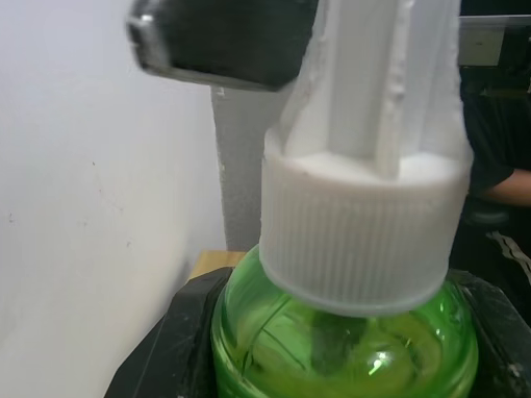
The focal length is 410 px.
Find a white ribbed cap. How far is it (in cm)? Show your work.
Pixel: (368, 163)
Edges: (265, 151), (470, 157)
Apparent size = √((470 - 265)² + (157 - 151)²) = 205 px
Actual size ≈ 2.9 cm
Distance = focal length · actual size / apparent size = 410 · 2.9 / 205 = 5.8 cm
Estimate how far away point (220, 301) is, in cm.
7.1
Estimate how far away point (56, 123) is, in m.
0.272
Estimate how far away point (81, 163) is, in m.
0.300
